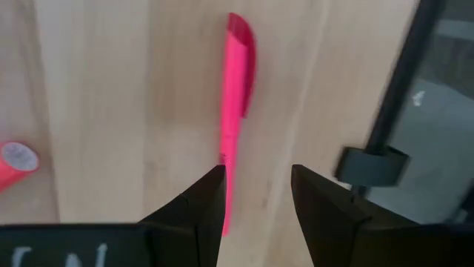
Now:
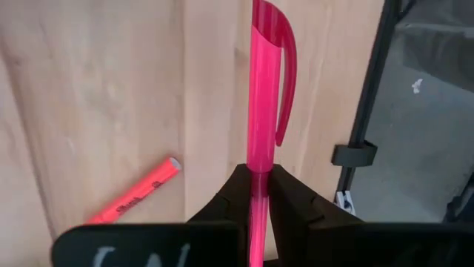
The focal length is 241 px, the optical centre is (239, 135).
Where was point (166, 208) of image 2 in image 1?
hidden
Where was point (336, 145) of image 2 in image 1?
[345, 149]
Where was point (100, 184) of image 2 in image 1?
out of view
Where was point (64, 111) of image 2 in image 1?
out of view
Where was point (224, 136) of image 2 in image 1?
[134, 111]
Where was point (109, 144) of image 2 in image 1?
out of view
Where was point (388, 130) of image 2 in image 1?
[430, 131]
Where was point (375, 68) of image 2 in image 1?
[428, 13]
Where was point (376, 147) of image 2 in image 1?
[407, 156]
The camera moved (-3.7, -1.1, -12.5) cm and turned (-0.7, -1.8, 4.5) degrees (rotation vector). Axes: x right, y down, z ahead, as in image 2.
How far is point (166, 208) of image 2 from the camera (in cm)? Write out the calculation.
In image 1: hidden, so can't triangulate
Depth ≈ 27.2 cm
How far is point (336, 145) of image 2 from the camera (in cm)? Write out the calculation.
In image 1: (345, 149)
Lens distortion: small
Without the rotation = (345, 149) rotated by (0.7, 1.8, -4.5) degrees = (355, 137)
Parallax in x = 355 − 336 = 19 px
Pixels from centre = 355 − 239 = 116 px
Depth = (focal length × move right − pixels from centre × move ahead) ÷ parallax = (241 × (-3.7) − 116 × (-12.5)) ÷ 19 = (-891.7 − (-1450)) ÷ 19 = 558.3 ÷ 19 = 29.4 cm
